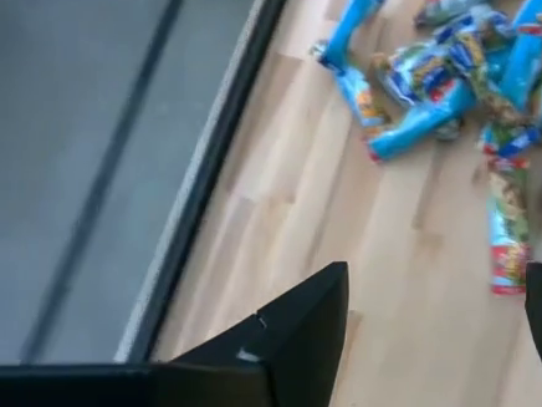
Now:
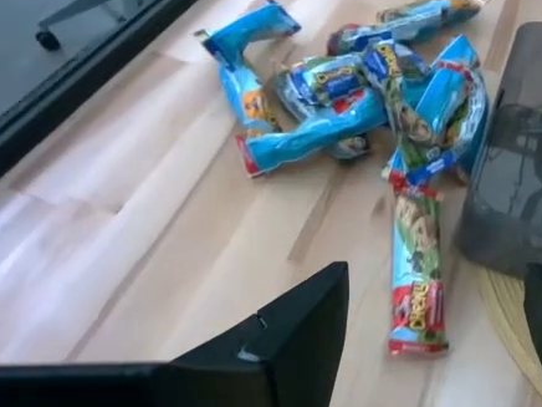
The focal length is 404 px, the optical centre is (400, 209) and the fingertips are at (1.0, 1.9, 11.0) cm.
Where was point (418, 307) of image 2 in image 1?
[512, 262]
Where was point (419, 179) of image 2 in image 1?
[508, 154]
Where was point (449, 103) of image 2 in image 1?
[531, 73]
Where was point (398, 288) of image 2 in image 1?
[496, 246]
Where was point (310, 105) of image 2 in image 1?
[410, 98]
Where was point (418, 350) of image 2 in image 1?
[513, 291]
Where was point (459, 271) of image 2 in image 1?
out of view
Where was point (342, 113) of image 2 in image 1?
[438, 104]
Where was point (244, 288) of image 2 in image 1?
[386, 250]
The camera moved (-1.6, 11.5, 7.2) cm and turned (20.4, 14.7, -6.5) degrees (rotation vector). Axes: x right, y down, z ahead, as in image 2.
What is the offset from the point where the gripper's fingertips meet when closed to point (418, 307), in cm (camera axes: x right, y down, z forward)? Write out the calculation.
Match in image 1: (512, 262)
Lens distortion: small
With the camera's turn undone = (512, 262) rotated by (-20.4, -14.7, 6.5) degrees = (396, 426)
Parallax in y = 426 - 307 = 119 px
Pixels from centre = 426 - 209 = 217 px
Depth = (focal length * move down - pixels from centre * move ahead) / parallax = (404 * 11.5 - 217 * 7.2) / 119 = (4646 - 1562.4) / 119 = 3083.6 / 119 = 25.9 cm
Right of the camera = (x - centre x) * depth / focal length = (418 - 400) * 25.9 / 404 = 1.2 cm
Down from the camera = (y - centre y) * depth / focal length = (307 - 209) * 25.9 / 404 = 6.3 cm
Offset = (right, down, depth) - fingertips = (1.2, 6.3, 25.9) - (1.0, 1.9, 11.0) = (0.2, 4.4, 14.9) cm
Between the fingers? no
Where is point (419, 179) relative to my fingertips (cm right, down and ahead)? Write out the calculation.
Match in image 1: (508, 154)
Lens distortion: small
With the camera's turn undone = (508, 154) rotated by (-20.4, -14.7, 6.5) degrees = (399, 306)
Parallax in y = 306 - 179 = 127 px
Pixels from centre = 306 - 209 = 97 px
Depth = (focal length * move down - pixels from centre * move ahead) / parallax = (404 * 11.5 - 97 * 7.2) / 127 = (4646 - 698.4) / 127 = 3947.6 / 127 = 31.1 cm
Right of the camera = (x - centre x) * depth / focal length = (419 - 400) * 31.1 / 404 = 1.5 cm
Down from the camera = (y - centre y) * depth / focal length = (179 - 209) * 31.1 / 404 = -2.3 cm
Offset = (right, down, depth) - fingertips = (1.5, -2.3, 31.1) - (1.0, 1.9, 11.0) = (0.5, -4.2, 20.1) cm
Between the fingers? no
